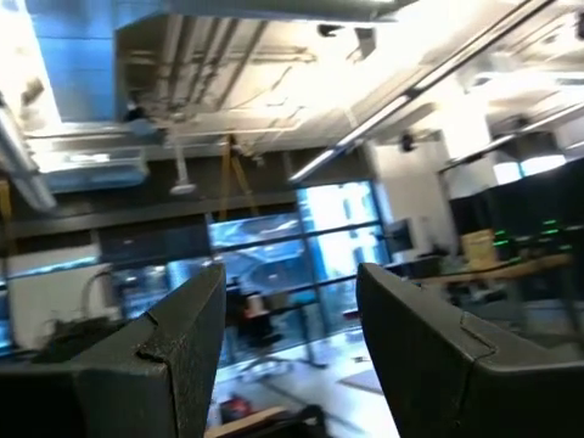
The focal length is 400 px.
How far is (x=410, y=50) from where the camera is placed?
10.456 ft

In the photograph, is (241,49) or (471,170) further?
(471,170)

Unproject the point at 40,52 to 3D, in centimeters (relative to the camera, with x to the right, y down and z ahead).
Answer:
(-160.2, -105.9, 238.7)

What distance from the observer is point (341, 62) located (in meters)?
3.737

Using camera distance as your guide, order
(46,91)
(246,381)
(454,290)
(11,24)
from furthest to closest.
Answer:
(246,381)
(454,290)
(46,91)
(11,24)

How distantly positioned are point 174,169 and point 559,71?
4.205 m

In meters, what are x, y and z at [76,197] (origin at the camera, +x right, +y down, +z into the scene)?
(-2.514, -0.248, 4.417)

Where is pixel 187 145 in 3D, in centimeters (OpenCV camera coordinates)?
(-126.0, -88.8, 469.1)

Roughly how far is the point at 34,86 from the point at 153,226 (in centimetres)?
211.6

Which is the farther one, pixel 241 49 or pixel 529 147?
pixel 529 147

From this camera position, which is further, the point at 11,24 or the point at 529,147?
the point at 529,147

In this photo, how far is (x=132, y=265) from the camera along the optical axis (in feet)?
14.439

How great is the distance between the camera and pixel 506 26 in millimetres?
2622

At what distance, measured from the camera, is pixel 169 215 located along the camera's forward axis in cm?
472.4

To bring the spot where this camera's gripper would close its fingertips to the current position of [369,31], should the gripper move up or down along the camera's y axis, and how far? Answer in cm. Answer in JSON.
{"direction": "up", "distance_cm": 137.7}

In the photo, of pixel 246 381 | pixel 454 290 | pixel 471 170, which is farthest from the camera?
pixel 471 170

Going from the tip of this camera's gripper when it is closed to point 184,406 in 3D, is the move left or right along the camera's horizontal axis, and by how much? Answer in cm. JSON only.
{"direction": "left", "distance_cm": 2.1}

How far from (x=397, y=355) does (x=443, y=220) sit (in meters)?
5.460

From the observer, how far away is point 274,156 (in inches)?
212.28

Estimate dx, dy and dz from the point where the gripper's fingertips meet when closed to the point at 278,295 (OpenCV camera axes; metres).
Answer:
(-0.172, 0.847, 4.409)

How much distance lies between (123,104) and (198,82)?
0.691m

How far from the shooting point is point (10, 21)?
2227mm

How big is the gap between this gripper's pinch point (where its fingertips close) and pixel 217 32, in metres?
3.222

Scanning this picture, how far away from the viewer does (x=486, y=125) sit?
16.087ft

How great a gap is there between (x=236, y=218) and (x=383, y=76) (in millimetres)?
2373

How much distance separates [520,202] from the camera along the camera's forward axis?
3.900 meters

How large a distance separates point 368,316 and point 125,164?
4.667 meters
